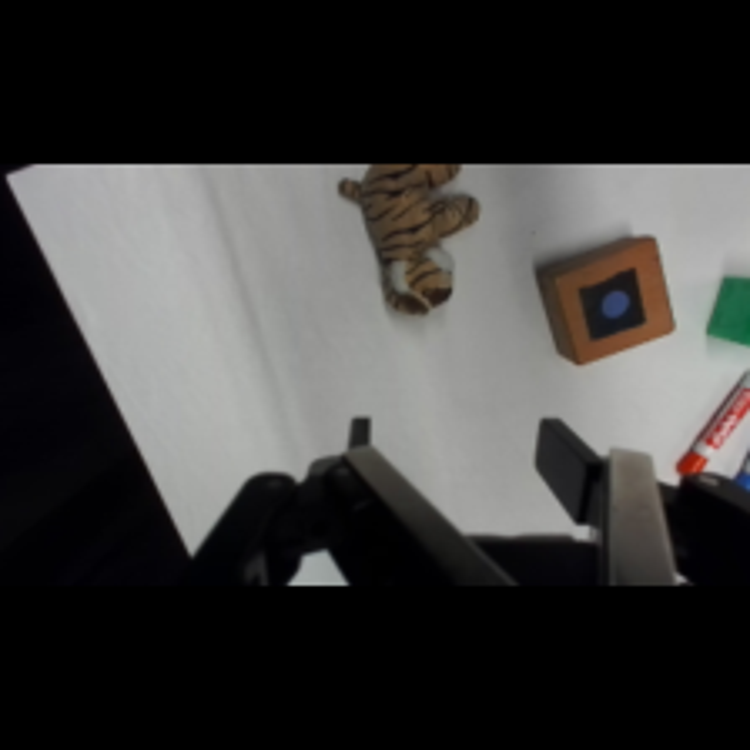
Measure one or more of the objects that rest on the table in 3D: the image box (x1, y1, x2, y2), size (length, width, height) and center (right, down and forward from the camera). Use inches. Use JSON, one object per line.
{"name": "tiger plush toy", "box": [338, 164, 479, 315], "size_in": [4.9, 4.0, 2.3], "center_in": [1.5, -4.8, 13.6]}
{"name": "brown wooden block", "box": [539, 238, 676, 365], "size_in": [3.8, 3.6, 1.5], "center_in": [8.0, -2.6, 14.4]}

